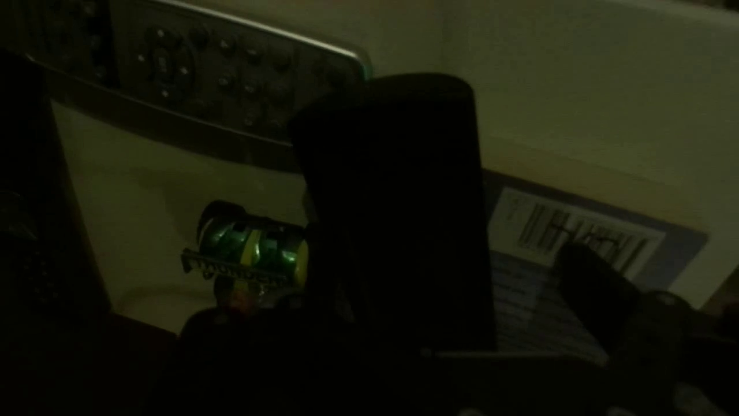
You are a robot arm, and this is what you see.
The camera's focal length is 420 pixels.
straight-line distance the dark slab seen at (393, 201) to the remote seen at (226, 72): 3.3 in
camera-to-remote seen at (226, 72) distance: 6.6 in
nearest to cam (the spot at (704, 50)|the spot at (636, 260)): The spot at (704, 50)
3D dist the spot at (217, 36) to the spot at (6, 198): 6.8 in
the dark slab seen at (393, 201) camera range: 5.9 in
